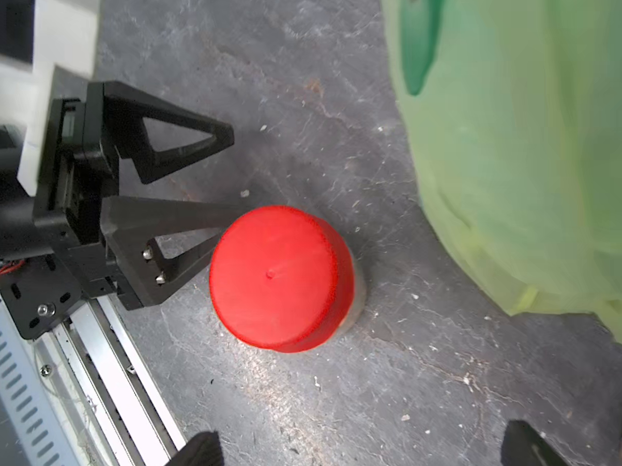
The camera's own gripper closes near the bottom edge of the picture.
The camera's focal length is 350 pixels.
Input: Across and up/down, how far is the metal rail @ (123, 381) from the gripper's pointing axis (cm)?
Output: You'd move 20.4 centimetres left and 13.5 centimetres down.
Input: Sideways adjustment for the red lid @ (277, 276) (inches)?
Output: 1.5 inches left, roughly.
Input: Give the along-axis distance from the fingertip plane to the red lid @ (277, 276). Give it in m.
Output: Still 0.081 metres.
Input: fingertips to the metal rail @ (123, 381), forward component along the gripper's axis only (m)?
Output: 0.164 metres in the pointing direction.
